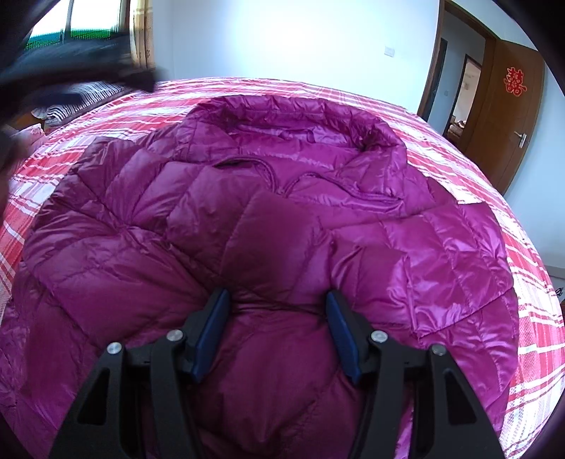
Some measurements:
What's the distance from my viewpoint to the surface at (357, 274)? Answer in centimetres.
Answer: 11.5 centimetres, roughly.
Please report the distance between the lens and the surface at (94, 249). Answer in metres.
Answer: Roughly 0.115 metres from the viewpoint.
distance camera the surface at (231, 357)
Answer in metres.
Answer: I'd say 0.090 metres.
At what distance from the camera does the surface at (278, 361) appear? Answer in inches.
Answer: Roughly 3.5 inches from the viewpoint.
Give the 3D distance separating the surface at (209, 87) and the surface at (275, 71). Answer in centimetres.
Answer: My estimate is 129.6 centimetres.
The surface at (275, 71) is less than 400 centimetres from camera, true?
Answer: Yes.
